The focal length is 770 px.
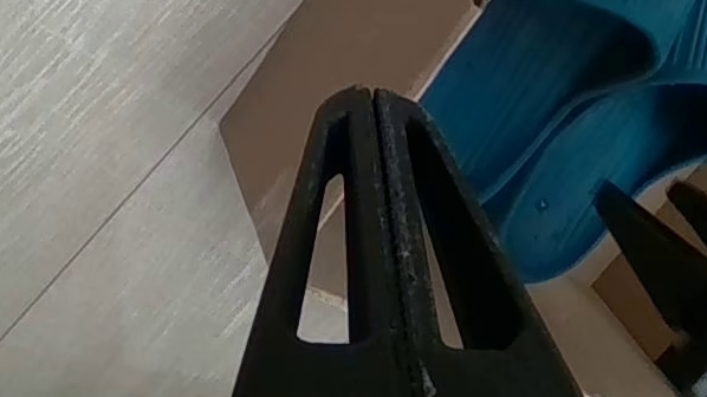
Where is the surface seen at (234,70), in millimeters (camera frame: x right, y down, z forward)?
(-59, -64, 373)

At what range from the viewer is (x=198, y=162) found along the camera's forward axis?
39.7 centimetres

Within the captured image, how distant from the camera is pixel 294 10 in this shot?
0.36 meters

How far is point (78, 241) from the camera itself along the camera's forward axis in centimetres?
40.3

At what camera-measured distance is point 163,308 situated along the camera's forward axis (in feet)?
1.48

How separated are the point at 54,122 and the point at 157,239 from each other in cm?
9.1

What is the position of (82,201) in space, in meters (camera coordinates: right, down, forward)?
(-0.141, 0.001, 0.389)

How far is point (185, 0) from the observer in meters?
0.34

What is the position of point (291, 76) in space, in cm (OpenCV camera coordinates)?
(-2.9, -5.6, 34.9)

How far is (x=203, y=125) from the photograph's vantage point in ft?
1.26

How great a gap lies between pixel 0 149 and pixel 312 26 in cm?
16.2

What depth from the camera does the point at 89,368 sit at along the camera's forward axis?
0.46m

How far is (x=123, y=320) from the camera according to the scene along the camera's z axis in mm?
445

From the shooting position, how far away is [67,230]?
15.63 inches

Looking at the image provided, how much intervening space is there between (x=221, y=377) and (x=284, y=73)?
23.0 cm
